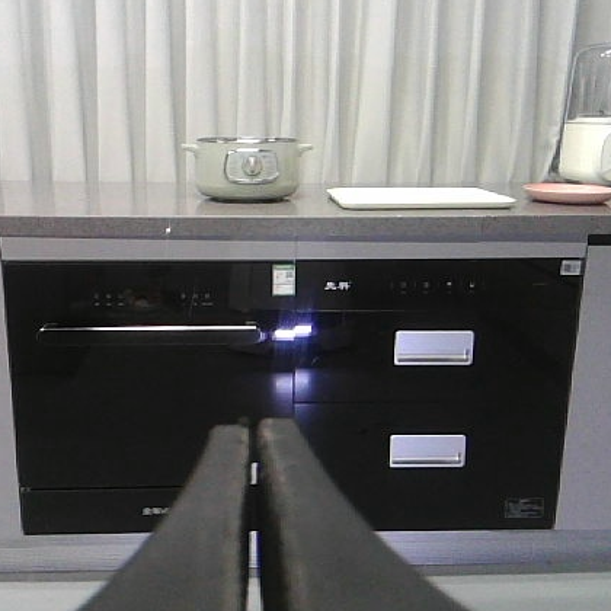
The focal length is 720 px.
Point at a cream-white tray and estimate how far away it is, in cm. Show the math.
Pixel: (419, 200)
Edges: (329, 199), (514, 199)
Size in pixels = 514 − 329 = 185 px
True size ≈ 39.0 cm
Distance from the camera = focal length × true size / size in pixels = 720 × 39.0 / 185 = 151.8 cm
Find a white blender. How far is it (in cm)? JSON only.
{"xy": [610, 117], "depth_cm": 186.3}
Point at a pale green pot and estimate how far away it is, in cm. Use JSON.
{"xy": [246, 168], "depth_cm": 153.7}
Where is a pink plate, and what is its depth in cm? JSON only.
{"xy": [572, 192], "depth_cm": 156.3}
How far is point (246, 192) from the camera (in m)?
1.561
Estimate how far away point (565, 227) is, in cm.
142.2
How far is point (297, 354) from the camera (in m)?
1.488
